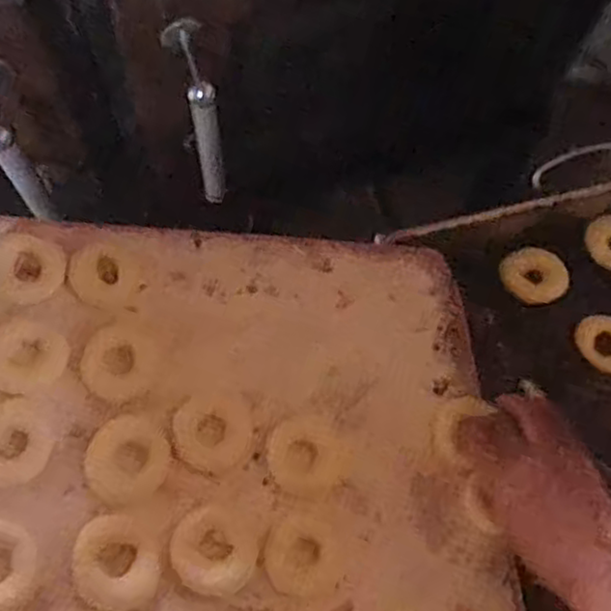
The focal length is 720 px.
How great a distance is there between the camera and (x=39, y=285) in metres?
0.615

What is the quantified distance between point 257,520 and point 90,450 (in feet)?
0.480

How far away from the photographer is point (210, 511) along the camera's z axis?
59.2cm

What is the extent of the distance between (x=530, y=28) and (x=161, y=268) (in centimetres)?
52.8

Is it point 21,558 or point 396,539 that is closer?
point 21,558

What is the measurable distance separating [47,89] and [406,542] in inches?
21.16

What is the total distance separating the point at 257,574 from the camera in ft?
1.917

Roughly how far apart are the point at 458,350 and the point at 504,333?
4.55 inches

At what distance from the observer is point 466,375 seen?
2.362 ft

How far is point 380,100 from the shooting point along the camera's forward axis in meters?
0.889

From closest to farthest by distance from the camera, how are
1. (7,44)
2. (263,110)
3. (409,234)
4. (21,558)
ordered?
(21,558) → (7,44) → (409,234) → (263,110)

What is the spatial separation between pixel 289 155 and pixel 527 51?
1.043ft

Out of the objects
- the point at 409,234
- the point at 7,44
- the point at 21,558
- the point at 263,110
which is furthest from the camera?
the point at 263,110

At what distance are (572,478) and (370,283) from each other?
25.1 centimetres

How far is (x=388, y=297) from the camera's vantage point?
722mm

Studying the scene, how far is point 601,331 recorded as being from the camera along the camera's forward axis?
809 millimetres

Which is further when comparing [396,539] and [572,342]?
[572,342]

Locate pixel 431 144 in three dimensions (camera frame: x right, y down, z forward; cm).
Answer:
(16.7, -21.5, 94.5)

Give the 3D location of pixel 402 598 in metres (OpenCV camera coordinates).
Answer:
(0.077, 0.235, 0.614)

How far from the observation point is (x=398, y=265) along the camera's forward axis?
0.739 m

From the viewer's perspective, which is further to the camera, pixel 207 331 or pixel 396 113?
pixel 396 113

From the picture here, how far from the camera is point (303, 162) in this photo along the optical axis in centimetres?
93.5

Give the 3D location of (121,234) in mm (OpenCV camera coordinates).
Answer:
(-174, -68, 663)
